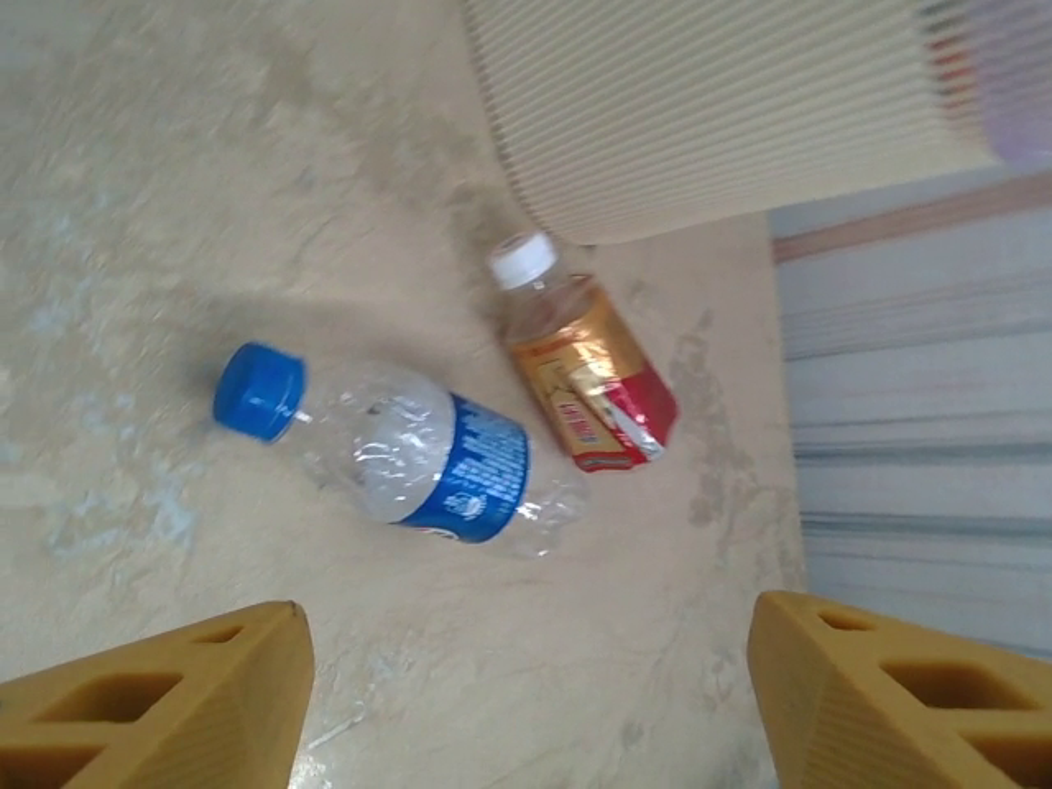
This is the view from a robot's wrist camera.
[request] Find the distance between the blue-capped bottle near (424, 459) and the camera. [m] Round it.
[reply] Seen from the camera, the blue-capped bottle near (424, 459) lies at a depth of 0.23 m.
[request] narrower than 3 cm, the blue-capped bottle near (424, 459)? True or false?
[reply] false
